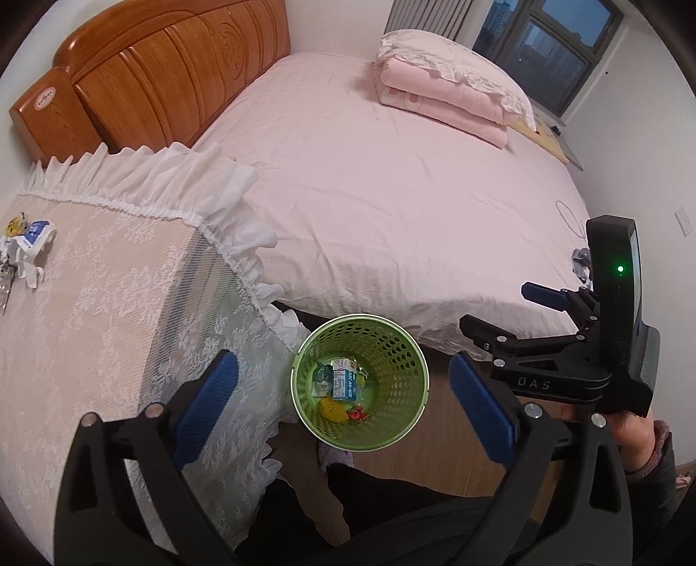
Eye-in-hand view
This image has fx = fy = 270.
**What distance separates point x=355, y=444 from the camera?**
Close to 43 cm.

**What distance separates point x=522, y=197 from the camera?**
Close to 88 cm.

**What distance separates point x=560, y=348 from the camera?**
Close to 13 cm.

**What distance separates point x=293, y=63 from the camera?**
Close to 105 cm.

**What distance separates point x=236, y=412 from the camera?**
Close to 38 cm.

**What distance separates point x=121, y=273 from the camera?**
Close to 19 cm.

